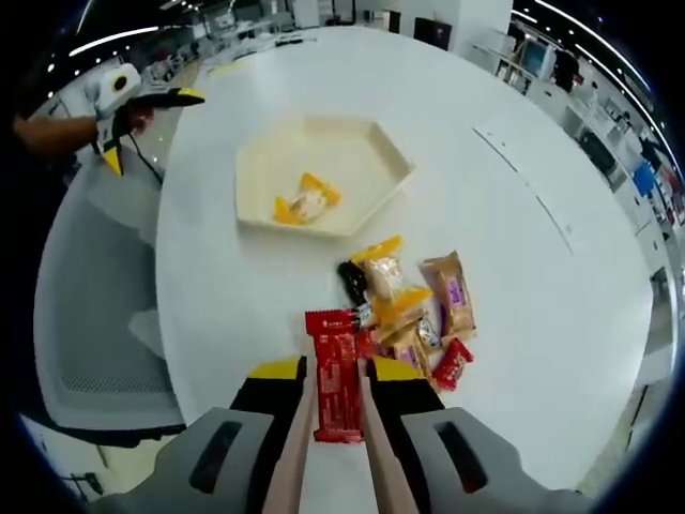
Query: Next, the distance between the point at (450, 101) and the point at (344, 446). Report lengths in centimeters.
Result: 63.1 centimeters.
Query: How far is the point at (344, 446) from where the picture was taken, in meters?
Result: 0.153 meters.
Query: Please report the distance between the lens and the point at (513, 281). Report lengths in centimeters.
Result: 20.8 centimeters.
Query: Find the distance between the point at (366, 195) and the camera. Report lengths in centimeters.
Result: 25.4 centimeters.
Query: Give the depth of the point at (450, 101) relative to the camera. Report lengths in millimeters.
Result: 383 millimeters.
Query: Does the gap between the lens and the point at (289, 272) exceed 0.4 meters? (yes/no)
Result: No.
